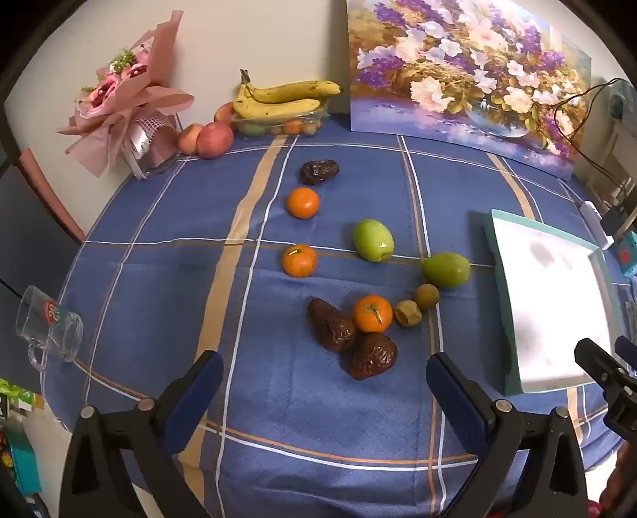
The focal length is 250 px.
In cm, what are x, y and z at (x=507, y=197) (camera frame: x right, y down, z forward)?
(30.4, -13.5, 29.9)

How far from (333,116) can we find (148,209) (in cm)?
41.8

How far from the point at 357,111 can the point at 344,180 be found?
0.587ft

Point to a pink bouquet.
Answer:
(127, 100)

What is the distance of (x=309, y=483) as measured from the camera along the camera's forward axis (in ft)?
0.505

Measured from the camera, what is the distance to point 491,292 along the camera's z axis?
0.755ft

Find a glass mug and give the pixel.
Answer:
(48, 327)

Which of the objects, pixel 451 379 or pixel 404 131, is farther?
pixel 404 131

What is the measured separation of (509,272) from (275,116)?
1.445ft

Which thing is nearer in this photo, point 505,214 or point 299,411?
point 299,411

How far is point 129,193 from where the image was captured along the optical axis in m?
0.384

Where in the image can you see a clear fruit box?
(279, 126)

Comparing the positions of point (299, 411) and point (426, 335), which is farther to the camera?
point (426, 335)

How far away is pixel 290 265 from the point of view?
23.9 cm

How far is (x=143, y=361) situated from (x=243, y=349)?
13.3cm

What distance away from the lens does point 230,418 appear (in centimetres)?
18.6

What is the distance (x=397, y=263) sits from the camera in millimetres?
256

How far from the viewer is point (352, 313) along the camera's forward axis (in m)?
0.231

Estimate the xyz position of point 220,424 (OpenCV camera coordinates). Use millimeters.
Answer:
(-93, 133, 183)

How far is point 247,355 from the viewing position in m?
0.217
